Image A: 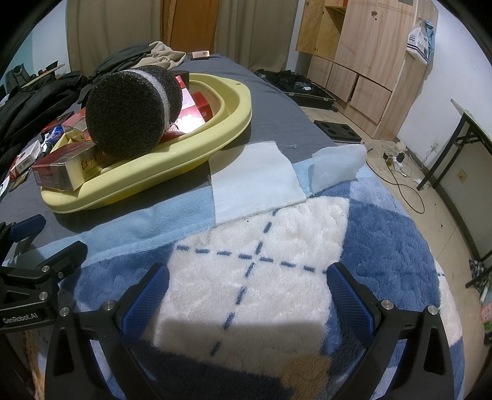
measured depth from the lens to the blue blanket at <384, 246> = 122mm.
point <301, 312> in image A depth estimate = 96mm.
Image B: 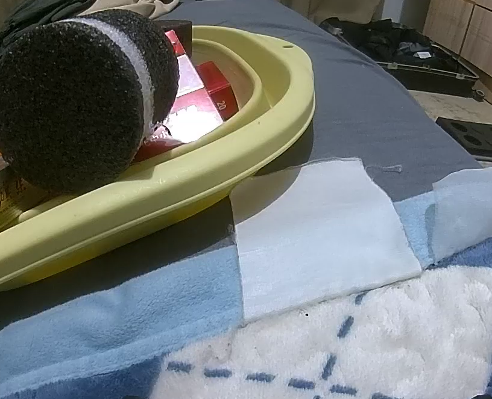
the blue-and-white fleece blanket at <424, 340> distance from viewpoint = 114mm.
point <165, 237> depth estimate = 163mm.
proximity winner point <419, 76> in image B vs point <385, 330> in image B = Point <385, 330> in image B.
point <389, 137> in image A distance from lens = 1347mm.
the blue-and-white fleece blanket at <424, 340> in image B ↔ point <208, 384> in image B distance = 73mm.
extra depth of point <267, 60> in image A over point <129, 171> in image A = 1143mm.
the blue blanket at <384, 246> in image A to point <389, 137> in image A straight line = 1854mm.
